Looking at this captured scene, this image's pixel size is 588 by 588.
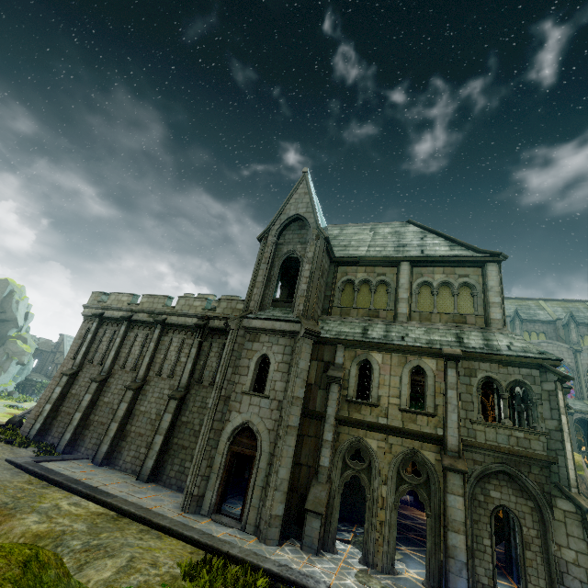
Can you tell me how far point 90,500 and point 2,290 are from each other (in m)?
59.8

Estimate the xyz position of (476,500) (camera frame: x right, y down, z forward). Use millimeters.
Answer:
(6760, 7646, 10898)

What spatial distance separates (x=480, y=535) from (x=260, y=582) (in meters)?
7.89

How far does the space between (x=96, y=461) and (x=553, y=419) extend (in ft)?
71.9

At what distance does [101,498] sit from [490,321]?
18.6m

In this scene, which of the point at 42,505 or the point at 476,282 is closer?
the point at 42,505

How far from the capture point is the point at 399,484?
38.4 feet

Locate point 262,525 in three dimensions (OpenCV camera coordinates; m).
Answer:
(-1.22, 8.95, 11.34)

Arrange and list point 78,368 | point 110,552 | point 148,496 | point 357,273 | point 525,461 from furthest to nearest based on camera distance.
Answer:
point 78,368, point 357,273, point 148,496, point 525,461, point 110,552

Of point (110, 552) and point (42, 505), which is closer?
point (110, 552)

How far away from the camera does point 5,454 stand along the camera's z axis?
49.3ft

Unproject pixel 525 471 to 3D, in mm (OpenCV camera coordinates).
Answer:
(8326, 6406, 10594)

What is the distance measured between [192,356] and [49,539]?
33.2ft

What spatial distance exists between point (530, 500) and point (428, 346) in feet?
20.2

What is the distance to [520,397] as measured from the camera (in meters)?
13.3

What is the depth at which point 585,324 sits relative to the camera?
40.9 metres

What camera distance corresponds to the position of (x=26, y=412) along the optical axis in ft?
101

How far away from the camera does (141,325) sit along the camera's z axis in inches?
833

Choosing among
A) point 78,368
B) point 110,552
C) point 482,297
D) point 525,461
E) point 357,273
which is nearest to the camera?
point 110,552

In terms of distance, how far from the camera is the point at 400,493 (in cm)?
1155

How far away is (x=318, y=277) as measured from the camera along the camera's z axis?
15875 mm

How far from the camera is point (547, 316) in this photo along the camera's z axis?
43.9 metres

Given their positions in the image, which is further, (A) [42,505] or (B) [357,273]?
(B) [357,273]
